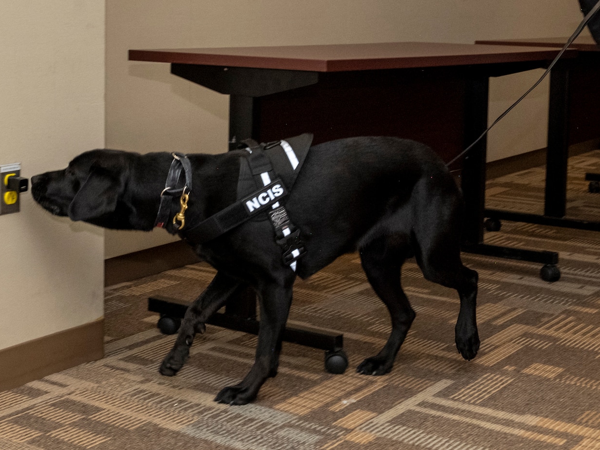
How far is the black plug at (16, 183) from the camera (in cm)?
222.3
